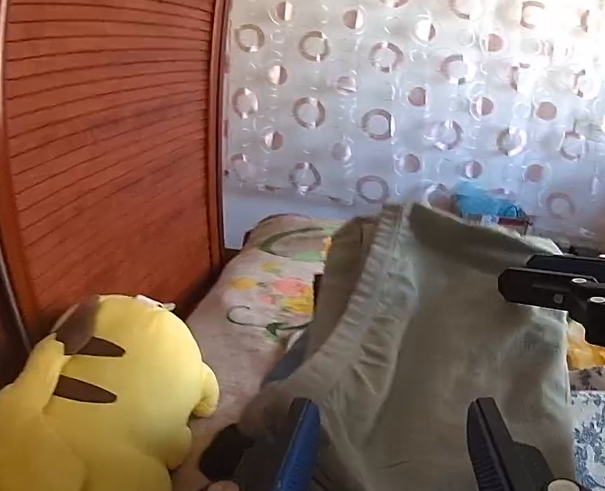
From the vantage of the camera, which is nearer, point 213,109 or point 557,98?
point 213,109

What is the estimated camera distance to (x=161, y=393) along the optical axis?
48.8 centimetres

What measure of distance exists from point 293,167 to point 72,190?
1.530 metres

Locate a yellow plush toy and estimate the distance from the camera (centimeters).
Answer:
(87, 416), 41.9 centimeters

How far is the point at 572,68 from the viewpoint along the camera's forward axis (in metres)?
1.563

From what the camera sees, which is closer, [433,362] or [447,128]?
[433,362]

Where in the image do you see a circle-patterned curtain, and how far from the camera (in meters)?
(434, 83), 1.770 meters

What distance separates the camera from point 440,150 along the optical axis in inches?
74.15

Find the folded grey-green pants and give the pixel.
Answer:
(434,380)

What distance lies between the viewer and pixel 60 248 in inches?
22.88

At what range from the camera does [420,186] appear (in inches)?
77.46

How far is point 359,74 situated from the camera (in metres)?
1.830

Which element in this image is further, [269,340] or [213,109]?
[213,109]

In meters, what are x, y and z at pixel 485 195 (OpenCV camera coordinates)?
(0.854, -0.256, 1.872)

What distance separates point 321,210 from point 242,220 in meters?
0.427

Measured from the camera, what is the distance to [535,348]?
7.52 inches

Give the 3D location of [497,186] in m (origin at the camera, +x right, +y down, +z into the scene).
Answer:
(0.924, -0.307, 1.884)

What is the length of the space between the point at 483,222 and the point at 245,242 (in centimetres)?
102.0

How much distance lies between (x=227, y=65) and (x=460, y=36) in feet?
3.572

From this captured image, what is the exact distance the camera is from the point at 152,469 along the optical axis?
42.5cm

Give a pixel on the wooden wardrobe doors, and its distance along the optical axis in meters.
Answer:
(73, 118), 0.569 meters
